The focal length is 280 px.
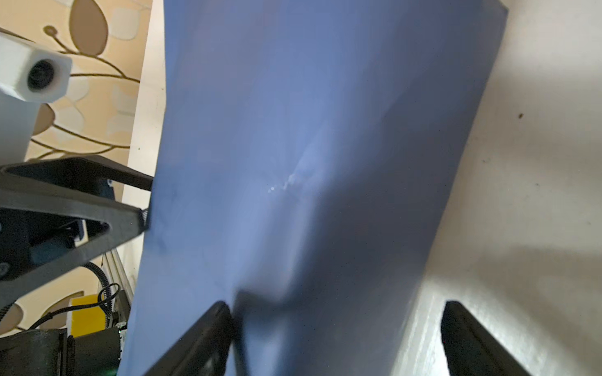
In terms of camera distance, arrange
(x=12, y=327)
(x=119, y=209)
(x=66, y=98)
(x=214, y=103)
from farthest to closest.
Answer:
(x=12, y=327), (x=66, y=98), (x=119, y=209), (x=214, y=103)

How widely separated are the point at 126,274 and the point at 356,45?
2.007 feet

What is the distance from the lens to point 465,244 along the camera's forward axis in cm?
10.9

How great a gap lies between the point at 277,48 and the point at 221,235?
6.6 cm

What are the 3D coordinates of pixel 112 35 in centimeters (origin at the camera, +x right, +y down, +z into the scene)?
(-38.0, -29.7, 59.4)

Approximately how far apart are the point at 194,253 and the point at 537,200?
0.14 metres

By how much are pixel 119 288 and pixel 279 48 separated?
57.4cm

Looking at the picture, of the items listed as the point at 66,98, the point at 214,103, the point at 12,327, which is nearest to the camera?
the point at 214,103

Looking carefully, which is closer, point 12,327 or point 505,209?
point 505,209

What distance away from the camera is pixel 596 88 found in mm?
75

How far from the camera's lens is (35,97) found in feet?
0.68

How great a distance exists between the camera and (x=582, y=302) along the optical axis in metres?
0.08

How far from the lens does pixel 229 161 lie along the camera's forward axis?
0.10m

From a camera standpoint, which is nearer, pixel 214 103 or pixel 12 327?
pixel 214 103

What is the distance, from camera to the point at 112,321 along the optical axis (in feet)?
1.69

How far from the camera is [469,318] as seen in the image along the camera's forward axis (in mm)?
78

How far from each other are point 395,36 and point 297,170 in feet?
0.14

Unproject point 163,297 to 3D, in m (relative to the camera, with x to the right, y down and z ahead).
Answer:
(-0.068, 0.050, 0.155)

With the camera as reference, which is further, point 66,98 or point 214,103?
point 66,98

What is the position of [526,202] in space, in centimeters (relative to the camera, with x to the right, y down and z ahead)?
(8.3, 0.5, 9.2)

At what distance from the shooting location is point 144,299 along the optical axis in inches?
6.93

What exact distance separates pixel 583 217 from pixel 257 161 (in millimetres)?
108

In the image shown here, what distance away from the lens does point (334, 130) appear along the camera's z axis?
2.73 inches
